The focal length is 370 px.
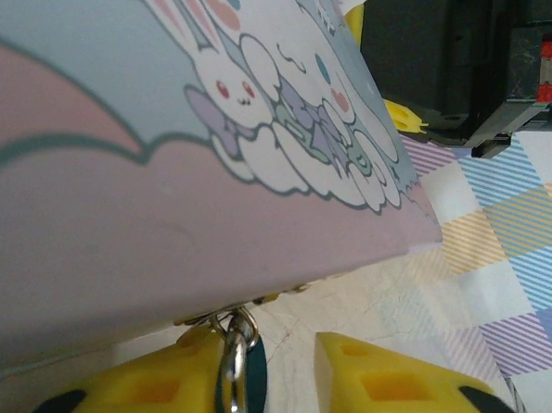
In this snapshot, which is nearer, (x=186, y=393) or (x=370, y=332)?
(x=186, y=393)

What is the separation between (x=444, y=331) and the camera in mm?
376

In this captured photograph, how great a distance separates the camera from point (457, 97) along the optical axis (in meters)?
0.145

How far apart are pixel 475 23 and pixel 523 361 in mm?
618

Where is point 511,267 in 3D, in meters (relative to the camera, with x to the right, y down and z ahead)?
(0.371, 0.096, 0.575)

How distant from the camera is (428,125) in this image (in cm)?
16.4

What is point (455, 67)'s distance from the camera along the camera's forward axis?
0.147 m

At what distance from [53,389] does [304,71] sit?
0.093 m

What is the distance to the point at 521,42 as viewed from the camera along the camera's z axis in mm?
118

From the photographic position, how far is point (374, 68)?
0.497 feet

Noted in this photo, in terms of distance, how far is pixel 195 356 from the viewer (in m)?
0.074

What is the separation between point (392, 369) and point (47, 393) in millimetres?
74

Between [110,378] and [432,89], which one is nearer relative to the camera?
[110,378]

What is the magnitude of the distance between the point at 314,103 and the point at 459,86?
89 mm

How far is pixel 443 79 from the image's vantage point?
0.147 m

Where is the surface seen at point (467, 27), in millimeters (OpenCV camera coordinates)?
(76, -71, 146)

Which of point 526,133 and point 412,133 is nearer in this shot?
point 412,133

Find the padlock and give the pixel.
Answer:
(240, 382)
